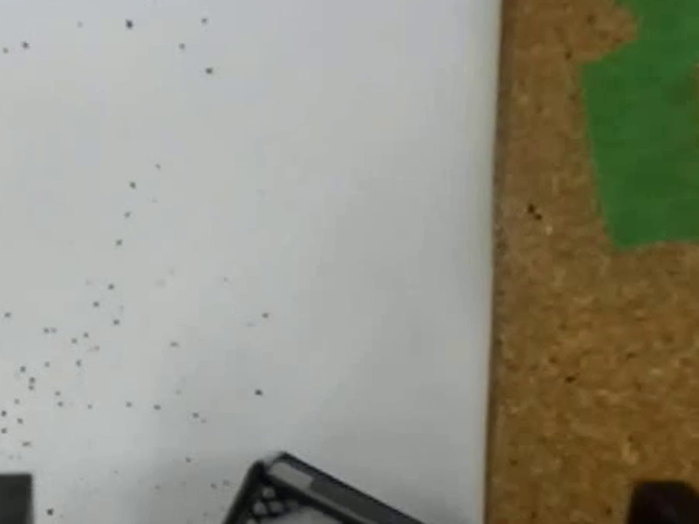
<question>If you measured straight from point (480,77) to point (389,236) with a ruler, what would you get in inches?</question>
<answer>1.5 inches</answer>
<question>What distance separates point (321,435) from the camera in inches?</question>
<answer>9.5 inches</answer>
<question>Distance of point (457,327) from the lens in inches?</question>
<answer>9.6 inches</answer>
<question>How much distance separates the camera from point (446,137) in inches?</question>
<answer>9.8 inches</answer>
